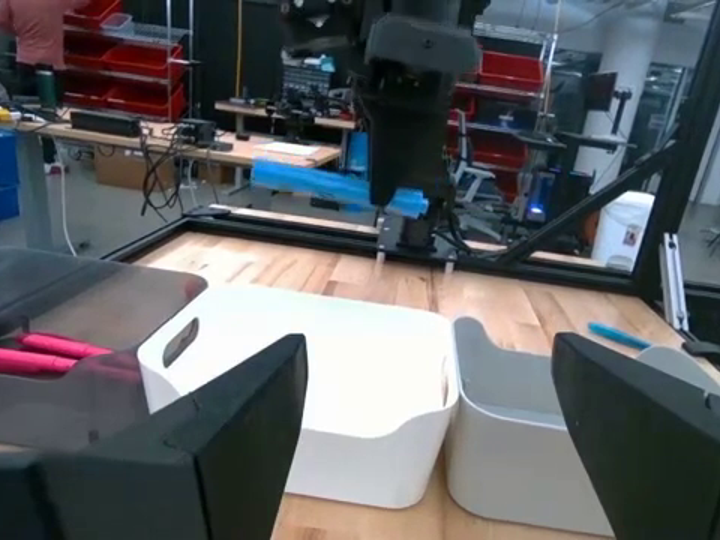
Operator: How far do the arm's fingertips sit from the red marker at 42,342?
Robot: Approximately 413 mm
